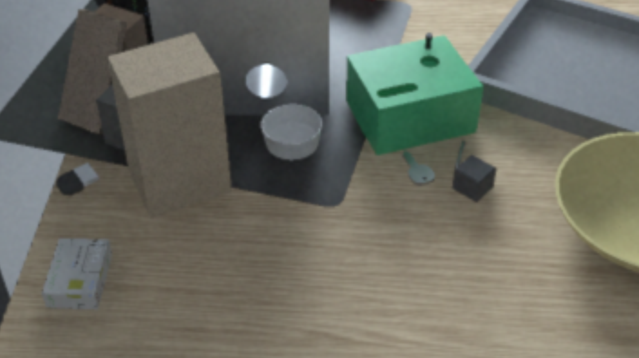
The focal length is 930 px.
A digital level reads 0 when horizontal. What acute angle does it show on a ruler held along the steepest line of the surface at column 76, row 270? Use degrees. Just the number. 0
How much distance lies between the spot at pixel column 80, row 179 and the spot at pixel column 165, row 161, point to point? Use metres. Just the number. 0.103
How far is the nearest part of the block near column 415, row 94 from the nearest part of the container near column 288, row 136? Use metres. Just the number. 0.039
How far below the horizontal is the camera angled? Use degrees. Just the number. 45
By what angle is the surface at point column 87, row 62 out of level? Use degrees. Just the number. 58
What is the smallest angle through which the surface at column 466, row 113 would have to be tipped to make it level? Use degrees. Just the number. 90
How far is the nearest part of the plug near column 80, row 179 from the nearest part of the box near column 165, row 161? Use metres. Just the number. 0.028
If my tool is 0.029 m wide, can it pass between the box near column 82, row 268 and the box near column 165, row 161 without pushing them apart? yes
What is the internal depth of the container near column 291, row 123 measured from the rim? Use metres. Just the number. 0.019
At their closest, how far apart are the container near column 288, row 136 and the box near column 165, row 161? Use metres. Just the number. 0.048
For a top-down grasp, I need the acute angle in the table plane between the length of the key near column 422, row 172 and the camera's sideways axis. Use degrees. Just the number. 68
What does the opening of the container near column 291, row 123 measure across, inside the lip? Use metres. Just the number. 0.053
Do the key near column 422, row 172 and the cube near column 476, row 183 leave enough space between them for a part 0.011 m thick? yes
